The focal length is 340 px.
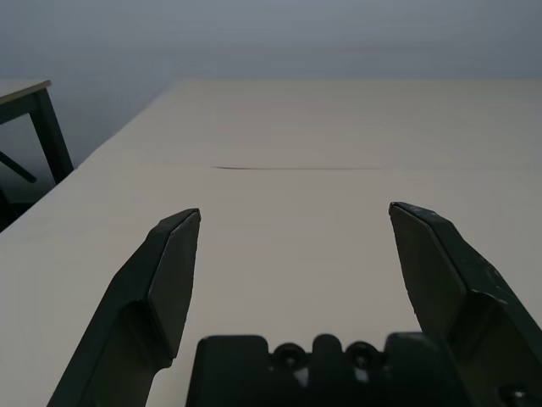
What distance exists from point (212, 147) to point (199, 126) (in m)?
0.107

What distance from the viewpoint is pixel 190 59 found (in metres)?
0.827

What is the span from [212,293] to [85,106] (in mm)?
886

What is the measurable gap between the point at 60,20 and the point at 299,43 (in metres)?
0.583

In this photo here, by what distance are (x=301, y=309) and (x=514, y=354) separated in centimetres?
18.2

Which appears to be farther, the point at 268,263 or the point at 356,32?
the point at 356,32

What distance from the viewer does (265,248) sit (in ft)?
0.994

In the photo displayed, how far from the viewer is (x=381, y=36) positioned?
0.767 metres

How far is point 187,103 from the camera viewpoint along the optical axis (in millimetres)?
721

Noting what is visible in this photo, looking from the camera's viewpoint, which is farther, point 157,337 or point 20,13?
point 20,13

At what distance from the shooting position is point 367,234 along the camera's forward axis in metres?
0.319

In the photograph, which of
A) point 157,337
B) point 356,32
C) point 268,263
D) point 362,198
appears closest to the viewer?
point 157,337

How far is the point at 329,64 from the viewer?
2.641ft

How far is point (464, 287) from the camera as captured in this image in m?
0.078

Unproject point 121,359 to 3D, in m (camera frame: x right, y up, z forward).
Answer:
(-0.033, -0.034, 0.073)

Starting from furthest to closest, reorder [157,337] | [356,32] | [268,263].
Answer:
[356,32], [268,263], [157,337]

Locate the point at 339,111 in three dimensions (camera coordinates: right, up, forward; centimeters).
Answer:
(13.4, 18.5, 65.9)

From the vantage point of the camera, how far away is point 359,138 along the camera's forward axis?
0.532 m

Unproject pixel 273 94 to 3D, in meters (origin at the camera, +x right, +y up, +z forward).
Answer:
(0.005, 0.255, 0.770)

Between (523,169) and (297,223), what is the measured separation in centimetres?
32.6

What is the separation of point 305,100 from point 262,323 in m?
0.591

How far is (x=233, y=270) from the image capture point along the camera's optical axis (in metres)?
0.278

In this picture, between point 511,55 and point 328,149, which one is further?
point 511,55
